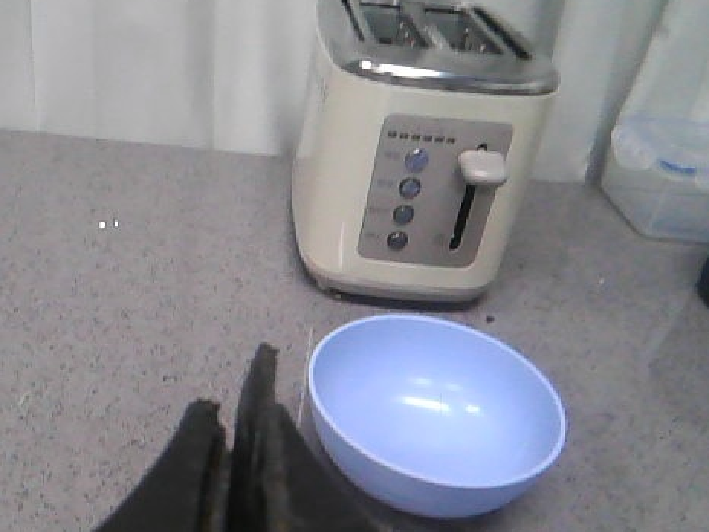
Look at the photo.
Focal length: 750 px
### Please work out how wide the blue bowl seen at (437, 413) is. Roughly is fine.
13 centimeters

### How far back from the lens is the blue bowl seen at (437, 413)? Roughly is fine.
45 centimeters

